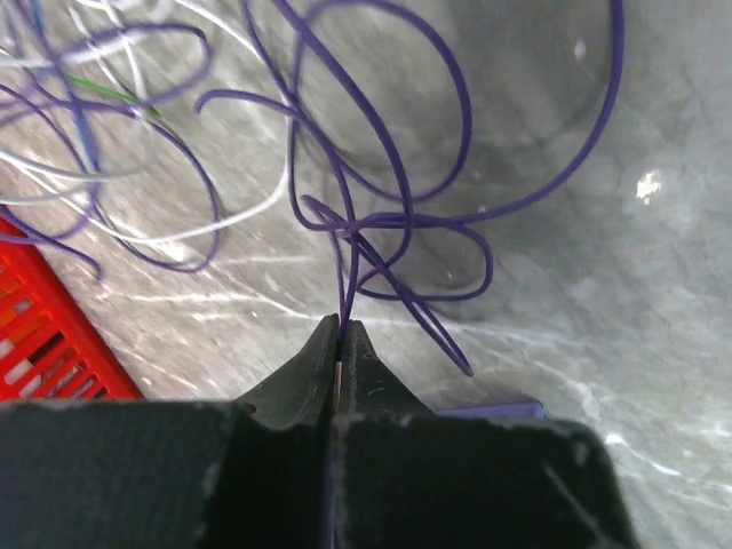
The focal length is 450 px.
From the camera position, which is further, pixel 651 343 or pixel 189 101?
pixel 189 101

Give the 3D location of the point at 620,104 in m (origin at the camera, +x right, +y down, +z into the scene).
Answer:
(0.053, -0.036, 0.092)

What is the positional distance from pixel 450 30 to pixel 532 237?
5.5 cm

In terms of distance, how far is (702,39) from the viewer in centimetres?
8.0

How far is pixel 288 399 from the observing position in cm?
8.2

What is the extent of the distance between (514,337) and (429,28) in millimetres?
94

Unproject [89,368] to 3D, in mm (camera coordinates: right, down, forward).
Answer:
(-199, 66, 322)

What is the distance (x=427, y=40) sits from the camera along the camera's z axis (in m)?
0.102

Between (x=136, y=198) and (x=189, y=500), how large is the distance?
195 mm

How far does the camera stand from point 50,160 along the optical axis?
21.2cm

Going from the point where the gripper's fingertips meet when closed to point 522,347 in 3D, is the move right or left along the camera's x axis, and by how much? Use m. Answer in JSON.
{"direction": "right", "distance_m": 0.057}

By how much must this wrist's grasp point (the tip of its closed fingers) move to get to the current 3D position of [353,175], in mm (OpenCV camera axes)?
(3, -48, -15)

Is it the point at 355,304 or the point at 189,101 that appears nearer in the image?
the point at 189,101

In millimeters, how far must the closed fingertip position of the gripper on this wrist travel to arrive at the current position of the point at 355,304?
23

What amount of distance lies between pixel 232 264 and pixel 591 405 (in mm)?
148

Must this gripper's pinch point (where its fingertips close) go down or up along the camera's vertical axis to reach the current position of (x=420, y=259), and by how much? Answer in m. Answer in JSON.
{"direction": "up", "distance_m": 0.023}

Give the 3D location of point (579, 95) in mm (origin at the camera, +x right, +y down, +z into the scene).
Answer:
(46, -39, 94)

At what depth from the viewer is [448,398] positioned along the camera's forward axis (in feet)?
0.589

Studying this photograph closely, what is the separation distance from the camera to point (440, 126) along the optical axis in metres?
0.112

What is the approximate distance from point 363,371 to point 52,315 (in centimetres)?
28.5

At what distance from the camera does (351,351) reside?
0.366 ft

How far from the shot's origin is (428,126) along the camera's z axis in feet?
0.373

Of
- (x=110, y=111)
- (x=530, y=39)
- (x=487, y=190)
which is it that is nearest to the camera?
(x=530, y=39)

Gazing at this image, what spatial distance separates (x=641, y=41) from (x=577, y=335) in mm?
79

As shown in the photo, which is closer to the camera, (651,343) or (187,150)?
(651,343)

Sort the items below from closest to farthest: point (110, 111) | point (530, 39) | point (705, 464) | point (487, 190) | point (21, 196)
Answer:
1. point (530, 39)
2. point (487, 190)
3. point (705, 464)
4. point (110, 111)
5. point (21, 196)

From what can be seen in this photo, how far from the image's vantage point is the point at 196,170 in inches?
6.56
